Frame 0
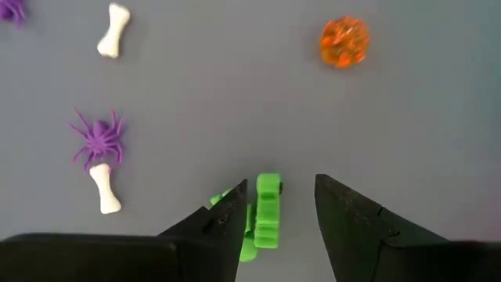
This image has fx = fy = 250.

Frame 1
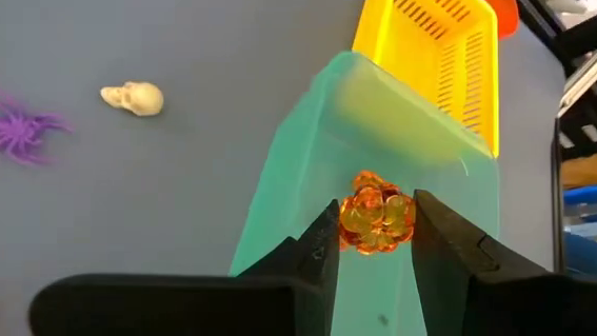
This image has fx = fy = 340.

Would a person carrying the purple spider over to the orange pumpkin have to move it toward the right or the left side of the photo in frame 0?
right

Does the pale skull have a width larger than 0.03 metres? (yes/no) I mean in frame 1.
no

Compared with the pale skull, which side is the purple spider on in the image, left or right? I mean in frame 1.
left

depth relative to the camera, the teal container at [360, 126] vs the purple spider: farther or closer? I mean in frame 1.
farther

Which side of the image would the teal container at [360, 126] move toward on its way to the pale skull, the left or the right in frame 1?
left

